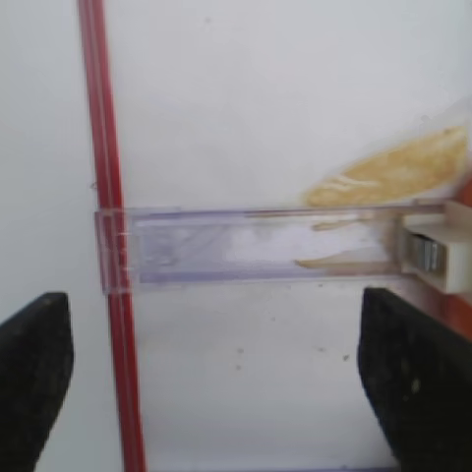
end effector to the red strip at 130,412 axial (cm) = 8
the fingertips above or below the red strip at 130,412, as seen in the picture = above
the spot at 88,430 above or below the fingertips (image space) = below
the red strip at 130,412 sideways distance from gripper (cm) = 4 left
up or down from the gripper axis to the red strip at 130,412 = down
